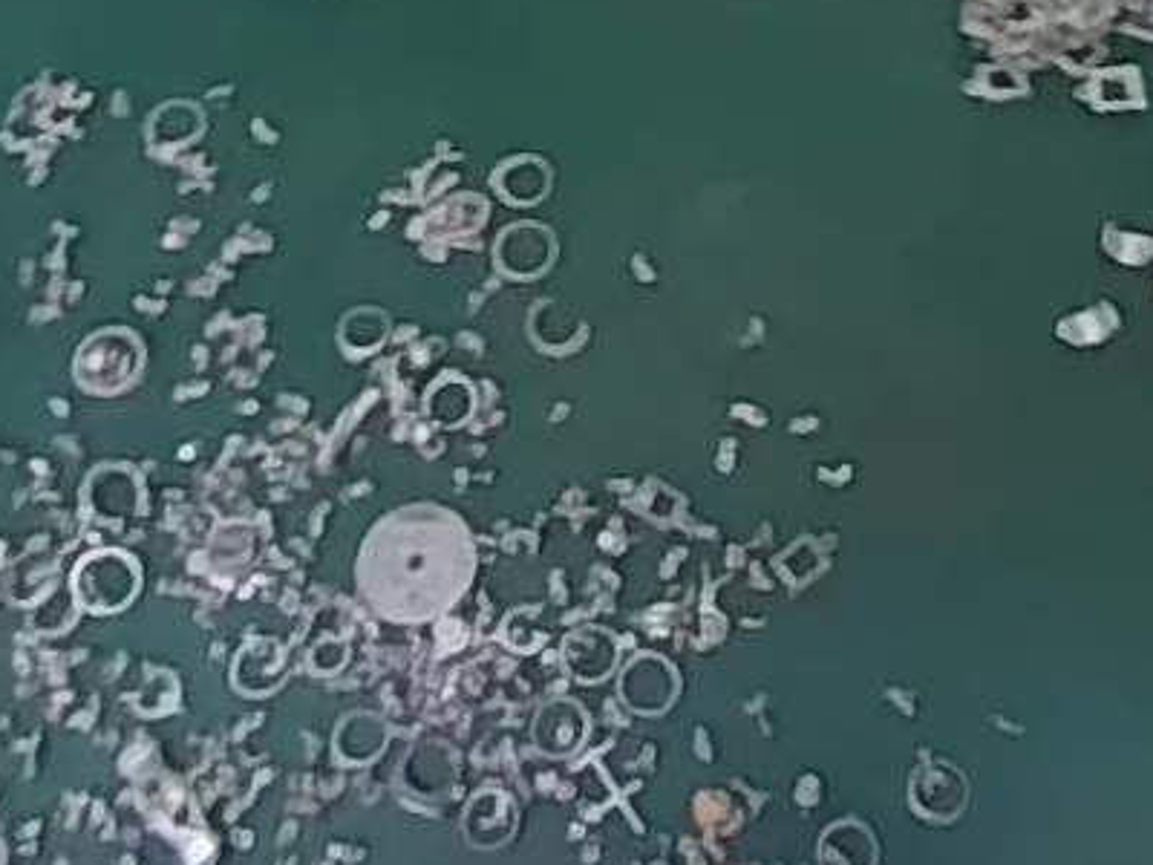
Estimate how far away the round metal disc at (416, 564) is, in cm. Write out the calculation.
Edge pixels: (352, 565), (480, 565)
True size ≈ 4.5 cm
Size in pixels = 480 - 352 = 128 px
Focal length ≈ 1810 px
Depth = focal length * true size / size in pixels = 1810 * 4.5 / 128 = 63.6 cm
